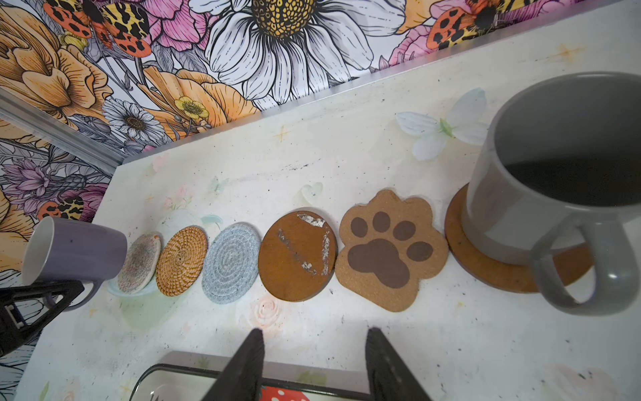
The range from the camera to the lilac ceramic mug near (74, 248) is 298 mm.
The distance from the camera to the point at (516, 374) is 180 mm.
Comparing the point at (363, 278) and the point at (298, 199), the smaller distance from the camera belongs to the point at (363, 278).
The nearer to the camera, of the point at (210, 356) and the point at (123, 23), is the point at (210, 356).
